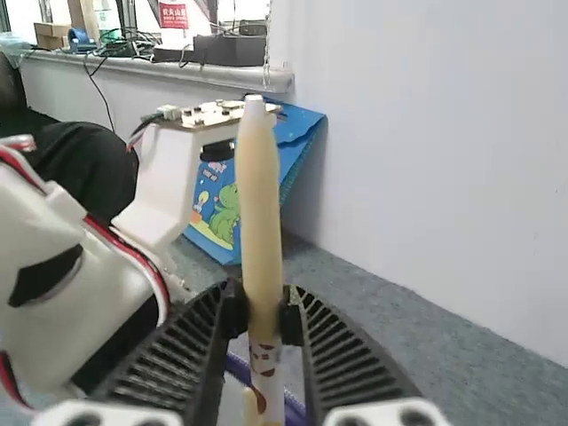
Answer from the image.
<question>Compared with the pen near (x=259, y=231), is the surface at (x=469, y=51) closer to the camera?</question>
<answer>Nope.</answer>
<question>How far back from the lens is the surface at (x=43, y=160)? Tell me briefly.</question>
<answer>Approximately 33.2 in.</answer>
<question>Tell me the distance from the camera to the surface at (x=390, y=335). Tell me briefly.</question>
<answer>Approximately 18.3 in.</answer>
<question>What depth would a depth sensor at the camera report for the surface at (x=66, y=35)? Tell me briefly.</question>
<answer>56.6 in or so.</answer>
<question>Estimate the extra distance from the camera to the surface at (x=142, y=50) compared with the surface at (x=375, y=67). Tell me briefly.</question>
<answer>Looks like 25.2 in.</answer>
